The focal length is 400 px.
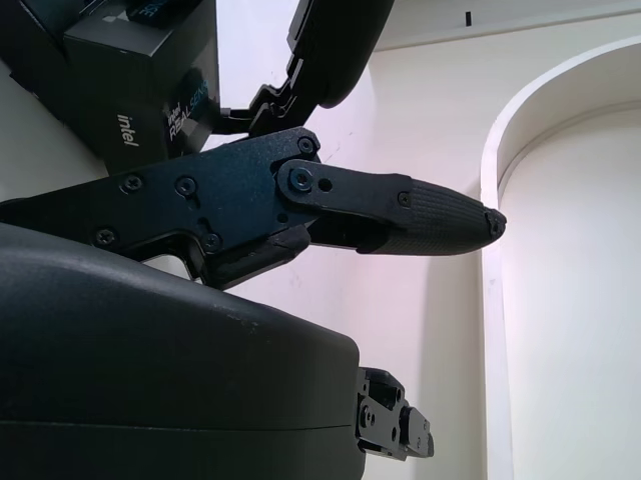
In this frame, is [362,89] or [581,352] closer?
[581,352]

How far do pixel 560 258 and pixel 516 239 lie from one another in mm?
81

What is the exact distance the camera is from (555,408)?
566mm

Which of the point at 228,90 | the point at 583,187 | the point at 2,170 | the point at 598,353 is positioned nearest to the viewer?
the point at 2,170

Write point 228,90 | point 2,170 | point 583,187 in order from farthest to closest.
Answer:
point 583,187 > point 228,90 > point 2,170

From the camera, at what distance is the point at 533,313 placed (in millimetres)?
654

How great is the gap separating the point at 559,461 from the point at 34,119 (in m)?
0.68

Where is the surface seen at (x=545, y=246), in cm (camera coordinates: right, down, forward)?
(39.0, 1.0, 70.4)

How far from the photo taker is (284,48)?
480 mm

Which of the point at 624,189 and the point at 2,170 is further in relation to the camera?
the point at 624,189

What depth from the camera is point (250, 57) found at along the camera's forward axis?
40.7cm

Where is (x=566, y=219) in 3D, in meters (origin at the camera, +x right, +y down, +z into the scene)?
(0.436, -0.040, 0.716)

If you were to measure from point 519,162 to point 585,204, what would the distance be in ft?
0.52

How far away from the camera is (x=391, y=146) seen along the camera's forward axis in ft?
3.41

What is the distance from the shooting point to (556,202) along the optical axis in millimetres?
742

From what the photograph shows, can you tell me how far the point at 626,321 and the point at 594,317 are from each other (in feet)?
0.13

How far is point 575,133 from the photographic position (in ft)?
2.65

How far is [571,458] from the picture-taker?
528 mm

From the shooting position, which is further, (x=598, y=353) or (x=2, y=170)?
(x=598, y=353)

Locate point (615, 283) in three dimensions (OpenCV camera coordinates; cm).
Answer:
(46.1, 6.8, 62.7)

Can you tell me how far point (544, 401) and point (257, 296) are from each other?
1.489 ft

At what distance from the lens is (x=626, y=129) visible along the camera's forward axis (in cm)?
76.7

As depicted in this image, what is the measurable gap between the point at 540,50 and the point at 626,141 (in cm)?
40.1
